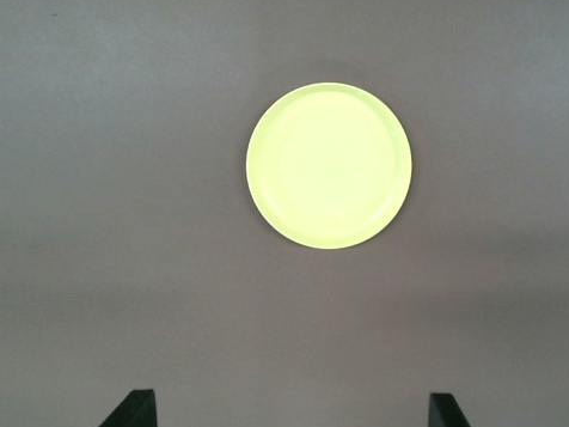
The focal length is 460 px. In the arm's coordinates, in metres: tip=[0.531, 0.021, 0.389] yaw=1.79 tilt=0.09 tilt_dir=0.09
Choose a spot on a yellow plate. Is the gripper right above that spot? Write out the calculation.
Yellow plate: pixel (329, 163)
Spot straight below the gripper: (319, 219)
Offset right in the image ~ 0.012 m
Offset up in the image ~ 0.065 m
Image right, in the arm's axes = (cos(yaw), sin(yaw)) = (cos(1.79), sin(1.79)) = (-0.217, 0.976)
Image up, in the arm's axes = (-sin(yaw), cos(yaw)) = (-0.976, -0.217)
Move = offset right * image right + offset up * image up = 0.012 * (-0.217, 0.976) + 0.065 * (-0.976, -0.217) = (-0.066, -0.002) m
New position = tip + move = (0.531, 0.021) + (-0.066, -0.002) = (0.465, 0.019) m
Length of the move = sqrt((-0.066)**2 + (-0.002)**2) = 0.066 m
Lined up (within 0.02 m)? 0.066 >= 0.02, so no
